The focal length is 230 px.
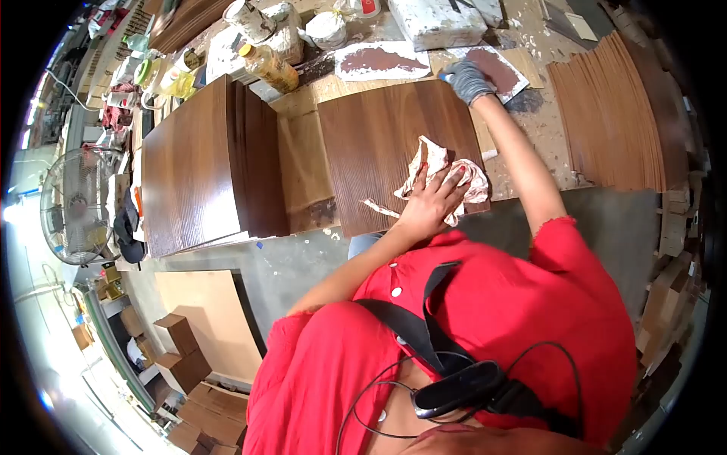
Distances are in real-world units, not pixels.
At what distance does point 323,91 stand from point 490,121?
38.9 centimetres

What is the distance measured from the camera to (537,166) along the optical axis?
11.04 inches

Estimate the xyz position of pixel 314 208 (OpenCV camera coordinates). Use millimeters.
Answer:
(-111, -51, 522)

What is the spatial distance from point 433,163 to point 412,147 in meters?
0.059

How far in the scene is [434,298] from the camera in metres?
0.212

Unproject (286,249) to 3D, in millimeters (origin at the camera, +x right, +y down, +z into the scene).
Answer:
(-524, 130, 1525)

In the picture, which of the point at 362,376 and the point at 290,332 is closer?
the point at 362,376

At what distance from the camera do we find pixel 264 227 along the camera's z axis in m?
0.422

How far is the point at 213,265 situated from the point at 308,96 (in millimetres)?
1779

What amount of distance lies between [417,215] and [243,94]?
1.410 ft

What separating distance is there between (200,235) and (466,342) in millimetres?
441

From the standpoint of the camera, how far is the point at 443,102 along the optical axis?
1.462 ft

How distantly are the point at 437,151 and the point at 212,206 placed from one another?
44.2 cm

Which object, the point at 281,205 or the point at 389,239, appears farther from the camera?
the point at 281,205

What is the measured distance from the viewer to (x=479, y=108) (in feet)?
1.089

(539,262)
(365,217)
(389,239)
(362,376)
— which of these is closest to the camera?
(362,376)

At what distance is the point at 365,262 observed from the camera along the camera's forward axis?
40.4 centimetres

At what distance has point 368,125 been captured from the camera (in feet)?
1.556

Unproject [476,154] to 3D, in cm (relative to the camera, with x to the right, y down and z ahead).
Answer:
(25.0, -16.7, 45.2)

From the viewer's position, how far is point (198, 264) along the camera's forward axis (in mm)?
1773

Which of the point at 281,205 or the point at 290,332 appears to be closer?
the point at 290,332

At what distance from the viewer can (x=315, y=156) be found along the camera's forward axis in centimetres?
50.8

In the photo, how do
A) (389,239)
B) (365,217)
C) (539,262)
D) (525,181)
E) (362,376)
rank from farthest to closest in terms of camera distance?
(365,217), (389,239), (525,181), (539,262), (362,376)
